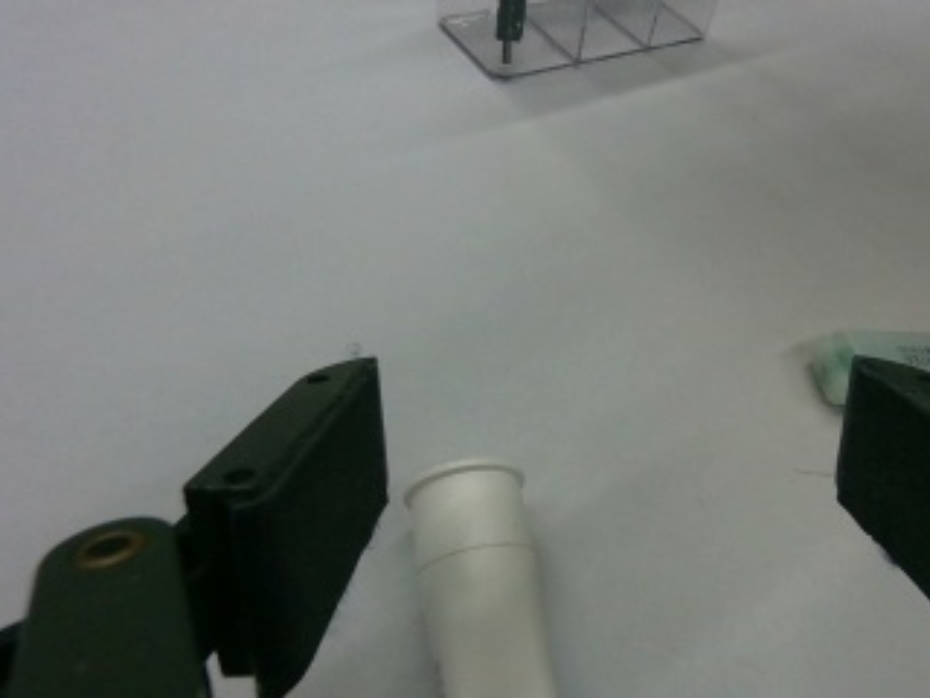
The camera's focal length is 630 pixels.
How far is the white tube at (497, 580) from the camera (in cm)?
12.2
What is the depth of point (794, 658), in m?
0.139
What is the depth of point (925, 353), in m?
0.183
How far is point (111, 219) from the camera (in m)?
0.190
